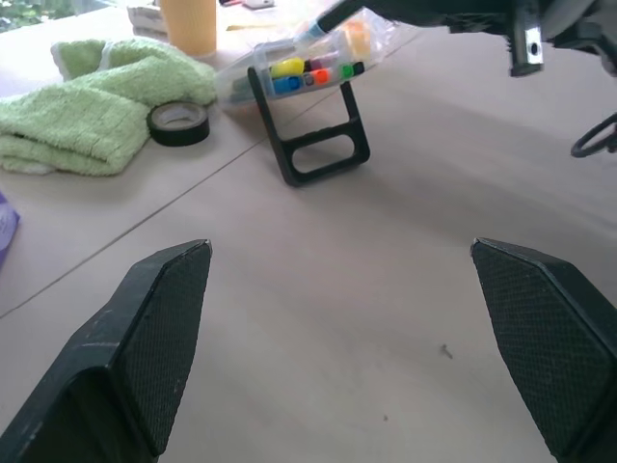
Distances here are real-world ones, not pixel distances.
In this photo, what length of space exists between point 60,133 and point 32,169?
0.121 ft

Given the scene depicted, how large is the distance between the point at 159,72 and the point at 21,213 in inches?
6.19

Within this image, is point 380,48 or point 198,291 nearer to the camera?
point 198,291

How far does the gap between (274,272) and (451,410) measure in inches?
4.73

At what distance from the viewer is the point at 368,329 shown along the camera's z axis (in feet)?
0.687

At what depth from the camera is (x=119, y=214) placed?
0.259 meters

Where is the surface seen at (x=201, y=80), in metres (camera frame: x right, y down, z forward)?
(-0.099, -0.142, 0.349)

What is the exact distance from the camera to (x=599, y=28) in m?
0.199

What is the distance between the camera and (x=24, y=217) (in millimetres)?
248

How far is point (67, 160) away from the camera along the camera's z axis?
0.274m

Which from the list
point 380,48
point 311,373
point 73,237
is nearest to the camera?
point 311,373

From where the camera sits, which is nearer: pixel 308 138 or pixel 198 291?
pixel 198 291

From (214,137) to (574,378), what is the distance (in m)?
0.318

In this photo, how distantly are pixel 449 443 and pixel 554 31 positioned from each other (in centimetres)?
21.1

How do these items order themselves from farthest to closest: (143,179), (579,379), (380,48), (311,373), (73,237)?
(380,48), (143,179), (73,237), (311,373), (579,379)

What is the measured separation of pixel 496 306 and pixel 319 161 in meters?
0.240

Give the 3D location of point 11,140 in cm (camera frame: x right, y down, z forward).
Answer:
(-21.4, -6.7, 26.9)

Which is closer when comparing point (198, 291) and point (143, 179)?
point (198, 291)

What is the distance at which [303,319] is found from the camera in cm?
21.0

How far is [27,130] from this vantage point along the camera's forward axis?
0.266 m

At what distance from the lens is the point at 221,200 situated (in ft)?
0.913

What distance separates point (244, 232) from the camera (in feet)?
0.840

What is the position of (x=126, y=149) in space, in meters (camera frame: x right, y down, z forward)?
(-0.139, -0.064, 0.288)
